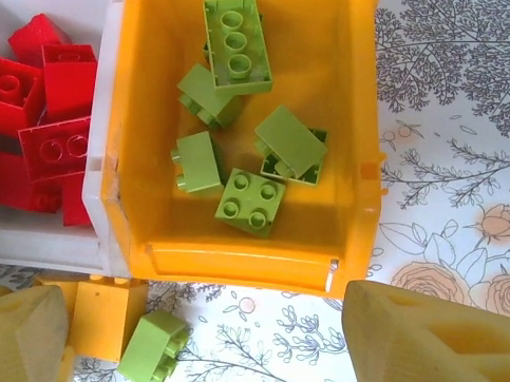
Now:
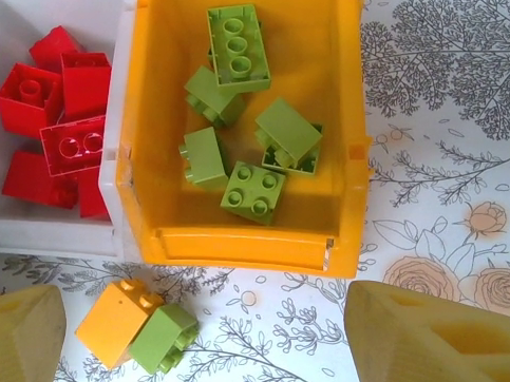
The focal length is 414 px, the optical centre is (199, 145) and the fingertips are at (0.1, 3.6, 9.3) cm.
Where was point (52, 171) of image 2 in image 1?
[32, 176]
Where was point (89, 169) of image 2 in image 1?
[73, 174]
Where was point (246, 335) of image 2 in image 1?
[244, 344]
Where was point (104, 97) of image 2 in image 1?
[89, 95]
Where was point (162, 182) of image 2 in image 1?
[151, 190]
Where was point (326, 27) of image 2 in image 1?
[334, 23]
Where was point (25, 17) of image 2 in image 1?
[3, 3]
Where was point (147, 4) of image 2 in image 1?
out of view
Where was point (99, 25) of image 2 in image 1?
[85, 13]
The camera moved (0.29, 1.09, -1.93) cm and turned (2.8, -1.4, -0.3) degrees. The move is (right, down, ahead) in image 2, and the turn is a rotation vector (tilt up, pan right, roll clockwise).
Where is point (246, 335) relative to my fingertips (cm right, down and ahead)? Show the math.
Same point in image 1: (244, 344)
Lens distortion: small
Without the rotation = (244, 344) rotated by (-2.8, 1.4, 0.3) degrees = (254, 370)
Disparity in y = 370 − 335 = 35 px
Pixels from centre = 370 − 145 = 225 px
Depth = (focal length × move down − pixels from centre × move ahead) ÷ disparity = (414 × 1.09 − 225 × (-1.93)) ÷ 35 = (451.26 − (-434.25)) ÷ 35 = 885.51 ÷ 35 = 25.3 cm
Right of the camera = (x − centre x) × depth ÷ focal length = (246 − 199) × 25.3 ÷ 414 = 2.9 cm
Down from the camera = (y − centre y) × depth ÷ focal length = (335 − 145) × 25.3 ÷ 414 = 11.6 cm
Offset = (right, down, depth) − fingertips = (2.9, 11.6, 25.3) − (0.1, 3.6, 9.3) = (2.8, 8.0, 16.0) cm
Between the fingers? no
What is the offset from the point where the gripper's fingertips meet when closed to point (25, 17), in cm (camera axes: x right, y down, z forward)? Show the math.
Same point in image 1: (3, 3)
Lens distortion: small
Without the rotation = (3, 3) rotated by (-2.8, 1.4, 0.3) degrees = (19, 26)
Disparity in y = 26 − 17 = 9 px, too small to triangulate
Depth by eye ≈ 29.2 cm
Right of the camera = (x − centre x) × depth ÷ focal length = (25 − 199) × 29.2 ÷ 414 = -12.3 cm
Down from the camera = (y − centre y) × depth ÷ focal length = (17 − 145) × 29.2 ÷ 414 = -9.0 cm
Offset = (right, down, depth) − fingertips = (-12.3, -9.0, 29.2) − (0.1, 3.6, 9.3) = (-12.4, -12.6, 19.9) cm
Between the fingers? no
